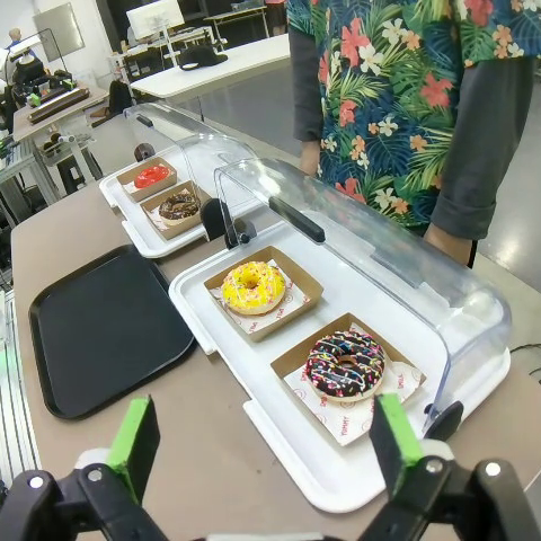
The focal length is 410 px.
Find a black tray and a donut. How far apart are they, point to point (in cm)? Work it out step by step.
Black tray: pixel (108, 329), depth ≈ 63.9 cm
Donut: pixel (346, 361), depth ≈ 43.5 cm
Gap in the image plane ≈ 32.9 cm
Depth gap = 63.9 − 43.5 = 20.4 cm
Straight-line distance = √(gap in the image plane² + depth gap²) = √(32.9² + 20.4²) = 38.7 cm
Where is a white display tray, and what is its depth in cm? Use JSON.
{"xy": [339, 478], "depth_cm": 37.6}
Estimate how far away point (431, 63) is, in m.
0.421
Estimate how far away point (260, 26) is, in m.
4.200
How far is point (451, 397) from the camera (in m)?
0.334
